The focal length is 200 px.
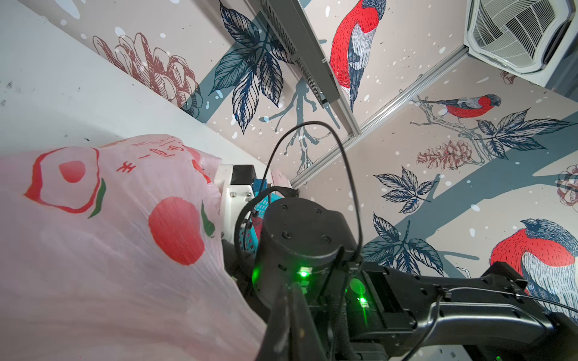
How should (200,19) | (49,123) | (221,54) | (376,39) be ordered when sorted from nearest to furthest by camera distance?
1. (49,123)
2. (200,19)
3. (221,54)
4. (376,39)

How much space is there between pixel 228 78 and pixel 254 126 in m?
0.194

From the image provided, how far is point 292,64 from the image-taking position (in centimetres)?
66.7

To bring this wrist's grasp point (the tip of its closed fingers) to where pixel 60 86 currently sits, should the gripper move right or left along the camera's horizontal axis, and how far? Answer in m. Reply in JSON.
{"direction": "left", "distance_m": 0.377}

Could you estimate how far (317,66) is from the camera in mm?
513

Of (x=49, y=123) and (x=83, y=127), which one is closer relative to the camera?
(x=49, y=123)

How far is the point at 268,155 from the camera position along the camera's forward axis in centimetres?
91.5

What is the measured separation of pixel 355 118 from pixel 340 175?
256mm

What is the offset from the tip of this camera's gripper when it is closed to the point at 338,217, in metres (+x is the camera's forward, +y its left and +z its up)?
(0.062, -0.039, 0.021)

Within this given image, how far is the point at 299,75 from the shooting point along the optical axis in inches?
27.68

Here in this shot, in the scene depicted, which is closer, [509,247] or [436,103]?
[509,247]

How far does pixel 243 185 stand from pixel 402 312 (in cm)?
19.3

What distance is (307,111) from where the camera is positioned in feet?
2.719

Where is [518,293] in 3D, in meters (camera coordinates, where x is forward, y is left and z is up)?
(0.219, -0.249, -0.119)

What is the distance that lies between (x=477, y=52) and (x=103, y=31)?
1201mm

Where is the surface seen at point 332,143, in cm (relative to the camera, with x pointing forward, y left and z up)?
(101.7, -22.4, 15.3)

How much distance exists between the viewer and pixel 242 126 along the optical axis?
75.8 cm

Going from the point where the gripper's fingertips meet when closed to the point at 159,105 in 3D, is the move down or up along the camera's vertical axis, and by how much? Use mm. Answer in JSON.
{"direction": "up", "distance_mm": 224}

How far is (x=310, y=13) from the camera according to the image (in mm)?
580

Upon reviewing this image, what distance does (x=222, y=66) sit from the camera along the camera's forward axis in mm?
592

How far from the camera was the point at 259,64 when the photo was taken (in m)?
0.629

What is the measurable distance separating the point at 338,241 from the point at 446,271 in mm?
748

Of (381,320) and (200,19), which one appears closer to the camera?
(381,320)

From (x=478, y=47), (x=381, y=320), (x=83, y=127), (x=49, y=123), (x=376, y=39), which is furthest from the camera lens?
(x=478, y=47)

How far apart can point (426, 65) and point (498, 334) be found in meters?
0.974

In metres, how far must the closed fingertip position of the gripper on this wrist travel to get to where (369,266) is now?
0.149

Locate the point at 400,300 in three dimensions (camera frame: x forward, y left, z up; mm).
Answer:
(186, -103, -106)
